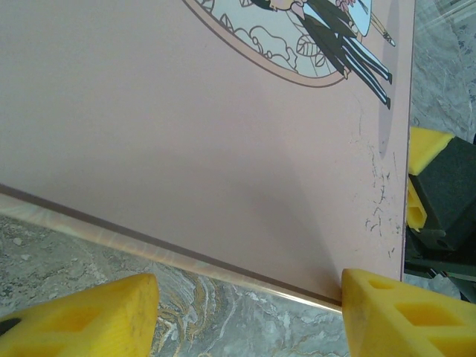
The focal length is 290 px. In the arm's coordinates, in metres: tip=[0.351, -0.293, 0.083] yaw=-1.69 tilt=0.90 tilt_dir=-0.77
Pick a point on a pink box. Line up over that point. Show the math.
Pink box: at (186, 149)
Spot straight below the gripper: (245, 288)
Gap right in the picture ≈ -0.029 m
Gap up in the picture ≈ 0.036 m
Picture right, in the arm's axes = (cos(yaw), sin(yaw)) = (cos(-1.69), sin(-1.69)) = (-0.119, -0.993)
Picture up, in the arm's axes = (-sin(yaw), cos(yaw)) = (0.993, -0.119)
Move = gap right × picture right + gap up × picture up = -0.029 × (-0.119, -0.993) + 0.036 × (0.993, -0.119) = (0.039, 0.025) m
Goal = tip + move = (0.351, -0.293) + (0.039, 0.025) = (0.390, -0.268) m
Distance to move = √(0.039² + 0.025²) = 0.046 m
Lined up before moving (within 0.02 m)? 0.046 ≥ 0.02, so no
